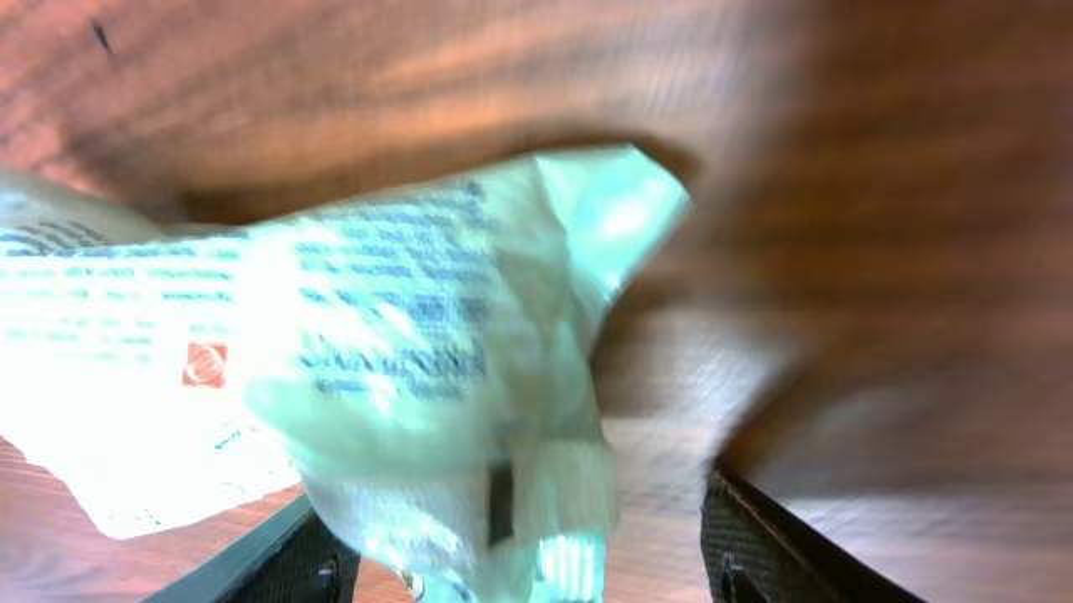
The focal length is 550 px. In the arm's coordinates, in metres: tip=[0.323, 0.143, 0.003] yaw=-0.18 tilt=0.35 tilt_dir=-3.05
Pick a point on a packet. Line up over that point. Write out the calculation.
Packet: at (359, 332)
Where the gripper would land: (555, 441)
Gap right in the image ≈ -0.015 m
Gap up in the image ≈ 0.042 m
Image right, in the arm's axes = (cos(yaw), sin(yaw)) = (cos(-0.18), sin(-0.18)) = (0.984, -0.179)
Image up, in the arm's axes = (-sin(yaw), cos(yaw)) = (0.179, 0.984)
Move = gap right × image right + gap up × image up = -0.015 × (0.984, -0.179) + 0.042 × (0.179, 0.984) = (-0.007, 0.044) m
Goal = tip + move = (0.323, 0.143) + (-0.007, 0.044) = (0.316, 0.187) m
Distance to move = √((-0.007)² + 0.044²) = 0.045 m
Lined up already (within 0.02 m)? 0.045 ≥ 0.02, so no
